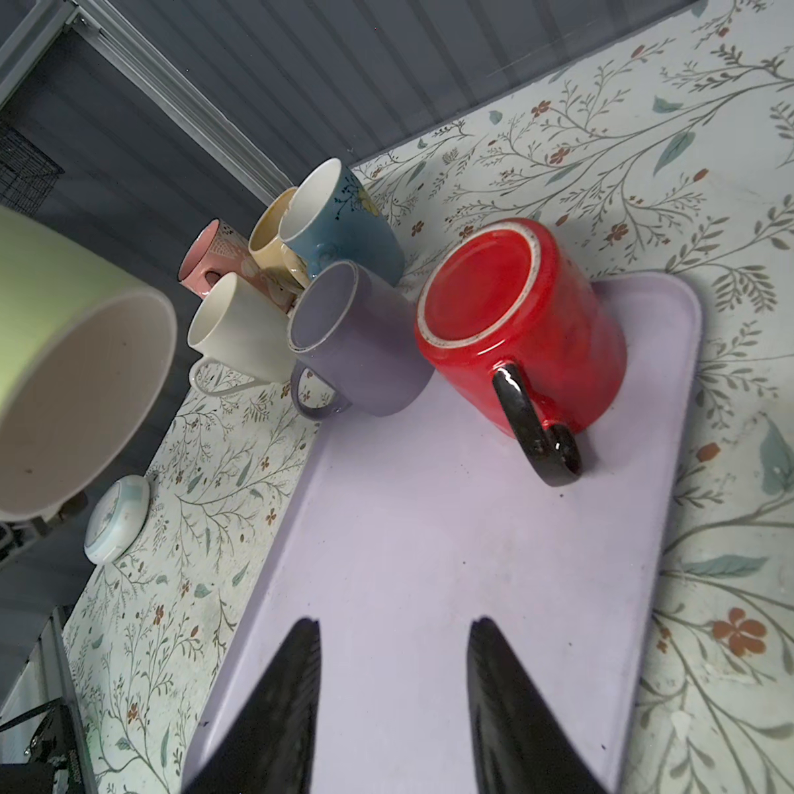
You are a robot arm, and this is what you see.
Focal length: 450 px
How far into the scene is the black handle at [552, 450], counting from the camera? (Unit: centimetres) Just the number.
20.0
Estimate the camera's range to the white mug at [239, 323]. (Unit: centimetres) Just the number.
42.5
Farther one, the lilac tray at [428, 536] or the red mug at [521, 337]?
lilac tray
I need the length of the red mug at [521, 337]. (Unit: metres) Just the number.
0.113
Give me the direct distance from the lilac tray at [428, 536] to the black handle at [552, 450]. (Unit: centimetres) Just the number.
11.0
